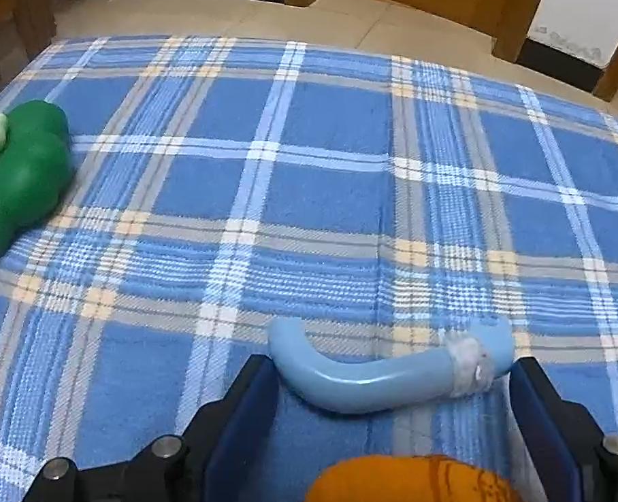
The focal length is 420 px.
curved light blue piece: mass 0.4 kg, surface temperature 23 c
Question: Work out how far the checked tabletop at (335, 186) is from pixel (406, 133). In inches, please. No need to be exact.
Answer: 2 in

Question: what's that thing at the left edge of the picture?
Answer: it's a rounded, lumpy green object that's partly cut off by the edge.

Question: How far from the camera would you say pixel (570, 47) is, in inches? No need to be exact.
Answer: 49 in

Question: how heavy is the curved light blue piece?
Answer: 0.4 kg

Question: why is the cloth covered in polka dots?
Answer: it isn't polka-dotted, it has a plaid pattern.

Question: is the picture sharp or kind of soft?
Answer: a bit soft, but clear enough

